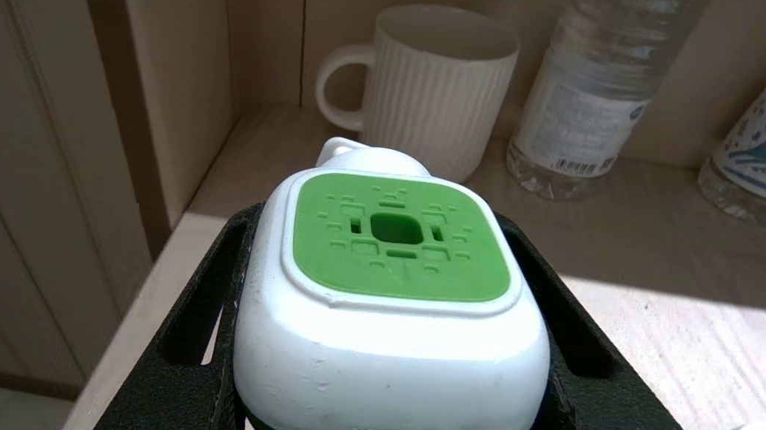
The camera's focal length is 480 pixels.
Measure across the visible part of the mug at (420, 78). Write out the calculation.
True size ≈ 10.6 cm
Endpoints: (344, 46), (498, 112)
Size in the image = √((498 - 344)² + (112 - 46)²) = 168 px
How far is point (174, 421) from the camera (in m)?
0.07
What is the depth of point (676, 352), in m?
0.25
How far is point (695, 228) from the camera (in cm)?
33.3
